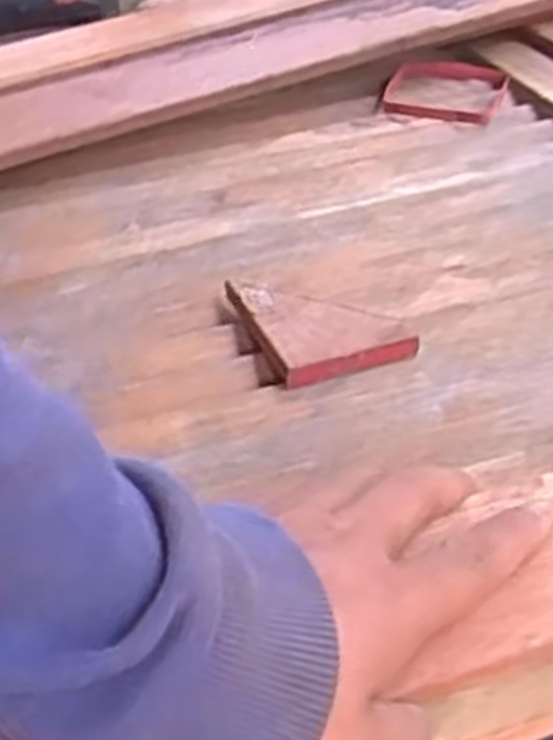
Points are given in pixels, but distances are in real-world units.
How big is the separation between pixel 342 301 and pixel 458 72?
0.878 ft

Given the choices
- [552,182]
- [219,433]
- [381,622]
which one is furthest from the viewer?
[552,182]

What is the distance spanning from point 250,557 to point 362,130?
1.352 ft

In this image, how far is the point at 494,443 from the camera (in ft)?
1.54

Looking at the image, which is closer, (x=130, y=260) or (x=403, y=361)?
(x=403, y=361)

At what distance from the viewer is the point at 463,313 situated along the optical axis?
53.5 centimetres

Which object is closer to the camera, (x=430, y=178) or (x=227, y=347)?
(x=227, y=347)

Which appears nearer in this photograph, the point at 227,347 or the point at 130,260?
the point at 227,347

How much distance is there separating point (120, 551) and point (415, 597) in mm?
107

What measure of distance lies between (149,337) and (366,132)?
22.9cm

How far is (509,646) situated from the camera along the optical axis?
1.185 feet

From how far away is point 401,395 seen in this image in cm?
49.3

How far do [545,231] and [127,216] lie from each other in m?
0.22

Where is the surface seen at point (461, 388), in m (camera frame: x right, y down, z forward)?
(0.080, 0.007, 0.494)

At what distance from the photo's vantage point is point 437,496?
0.40 metres

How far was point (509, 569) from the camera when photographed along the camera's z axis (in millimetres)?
374

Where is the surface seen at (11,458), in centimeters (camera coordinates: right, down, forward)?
(-6.0, 2.0, 24.9)

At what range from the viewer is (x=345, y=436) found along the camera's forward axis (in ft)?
1.55

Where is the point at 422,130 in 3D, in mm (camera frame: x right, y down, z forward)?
(88, -145, 674)

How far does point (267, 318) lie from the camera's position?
0.51 meters

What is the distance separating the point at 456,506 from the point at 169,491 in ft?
0.45

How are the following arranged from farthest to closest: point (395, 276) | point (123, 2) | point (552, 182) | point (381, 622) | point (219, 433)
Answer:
point (123, 2), point (552, 182), point (395, 276), point (219, 433), point (381, 622)

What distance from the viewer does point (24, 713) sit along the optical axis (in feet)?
0.93
